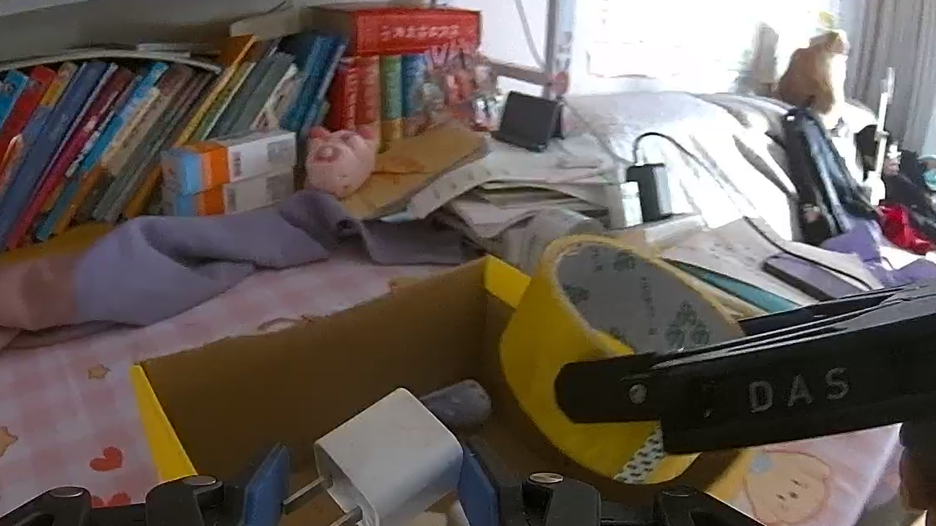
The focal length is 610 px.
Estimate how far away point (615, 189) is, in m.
0.625
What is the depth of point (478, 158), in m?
0.669
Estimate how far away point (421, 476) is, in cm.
13.3
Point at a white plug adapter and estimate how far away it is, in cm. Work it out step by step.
Location: (390, 462)
Edges: (355, 416), (424, 510)
Span in pixels = sqrt((424 - 355)**2 + (510 - 416)**2) = 117 px
Real span ~ 2.8 cm
Distance = focal length * real span / span in pixels = 610 * 2.8 / 117 = 14.6 cm
